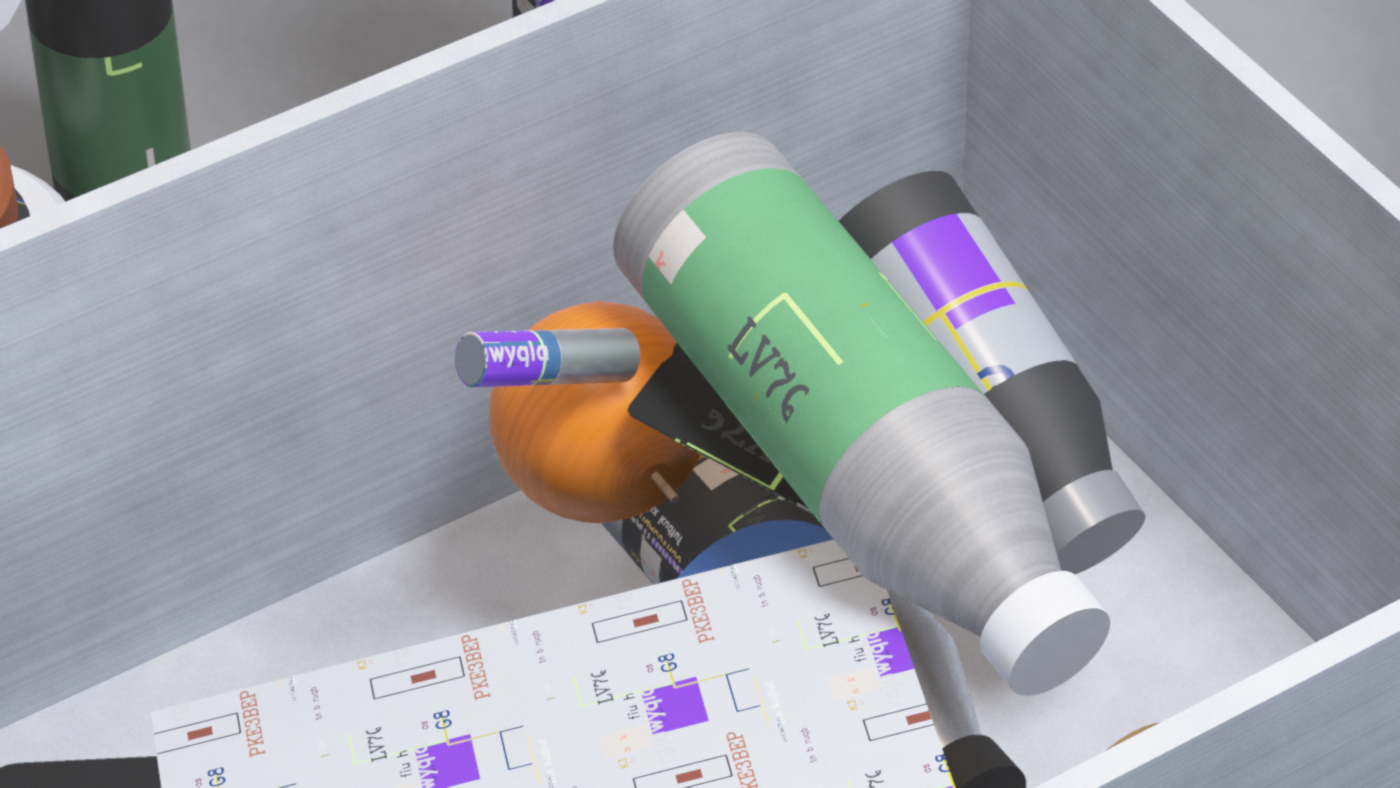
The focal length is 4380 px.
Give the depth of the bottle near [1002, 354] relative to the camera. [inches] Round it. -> Approximately 45 inches.
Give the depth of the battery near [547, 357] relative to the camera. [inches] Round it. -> Approximately 45 inches.
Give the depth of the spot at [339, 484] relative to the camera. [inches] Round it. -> Approximately 48 inches.
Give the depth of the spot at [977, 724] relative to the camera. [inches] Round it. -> Approximately 46 inches.
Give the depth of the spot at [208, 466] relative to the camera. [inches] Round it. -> Approximately 47 inches.
